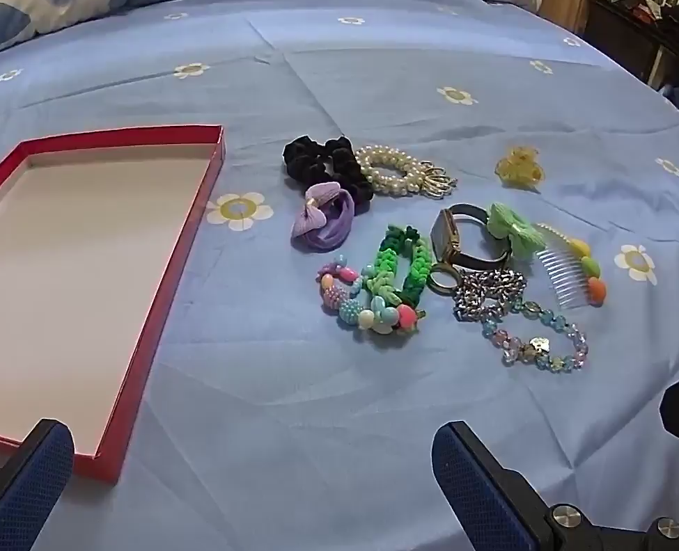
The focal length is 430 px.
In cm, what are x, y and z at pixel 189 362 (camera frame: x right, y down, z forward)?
(-7.6, 4.5, 20.9)

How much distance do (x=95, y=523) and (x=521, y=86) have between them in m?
0.685

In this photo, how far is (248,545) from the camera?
0.486ft

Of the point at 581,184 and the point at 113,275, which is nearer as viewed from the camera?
the point at 113,275

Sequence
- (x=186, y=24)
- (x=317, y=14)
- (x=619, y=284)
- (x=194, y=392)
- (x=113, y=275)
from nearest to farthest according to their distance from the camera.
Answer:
(x=194, y=392) → (x=113, y=275) → (x=619, y=284) → (x=186, y=24) → (x=317, y=14)

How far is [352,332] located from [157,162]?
234 mm

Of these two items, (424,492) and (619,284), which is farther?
(619,284)

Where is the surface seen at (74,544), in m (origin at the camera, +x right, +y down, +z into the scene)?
(-0.109, 0.117, 0.131)

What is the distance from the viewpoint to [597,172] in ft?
1.338

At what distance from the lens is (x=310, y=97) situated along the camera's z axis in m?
0.439

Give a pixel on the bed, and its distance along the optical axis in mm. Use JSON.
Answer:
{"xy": [343, 53], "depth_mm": 545}

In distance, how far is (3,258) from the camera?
24.7cm

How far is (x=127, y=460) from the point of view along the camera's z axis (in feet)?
0.543

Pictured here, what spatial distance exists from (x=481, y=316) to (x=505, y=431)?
0.252ft

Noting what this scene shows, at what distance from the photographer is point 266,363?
0.214 metres

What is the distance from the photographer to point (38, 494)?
7.1cm

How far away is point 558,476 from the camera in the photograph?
17.8 cm

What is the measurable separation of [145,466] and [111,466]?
1.9 cm
